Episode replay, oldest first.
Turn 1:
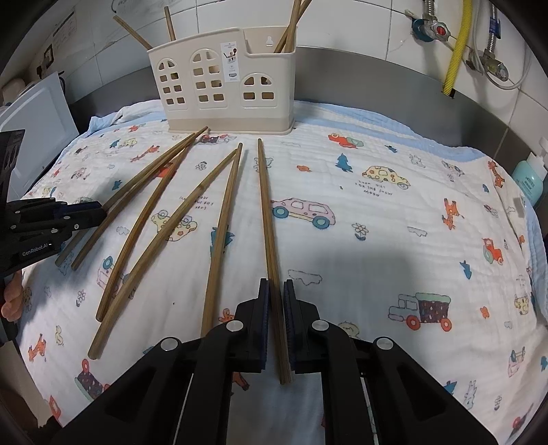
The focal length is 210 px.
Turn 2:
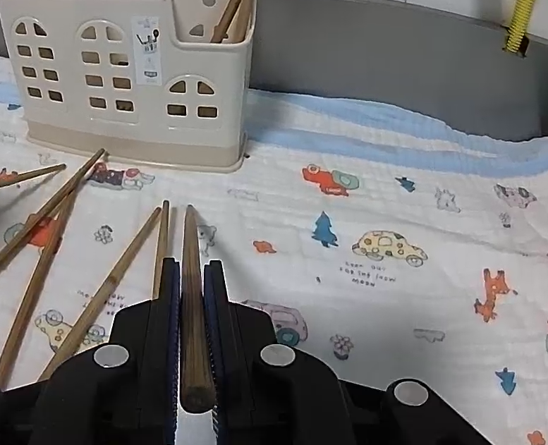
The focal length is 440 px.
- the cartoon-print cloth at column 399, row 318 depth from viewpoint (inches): 10
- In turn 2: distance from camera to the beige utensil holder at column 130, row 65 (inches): 11
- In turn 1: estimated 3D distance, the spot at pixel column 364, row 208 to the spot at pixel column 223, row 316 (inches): 6
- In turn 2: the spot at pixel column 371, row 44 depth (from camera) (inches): 15
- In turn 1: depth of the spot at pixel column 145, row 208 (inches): 7
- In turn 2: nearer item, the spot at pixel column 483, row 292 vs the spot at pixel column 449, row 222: spot at pixel column 483, row 292
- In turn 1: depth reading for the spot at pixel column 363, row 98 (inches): 11
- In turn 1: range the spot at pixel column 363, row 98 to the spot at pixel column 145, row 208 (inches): 14
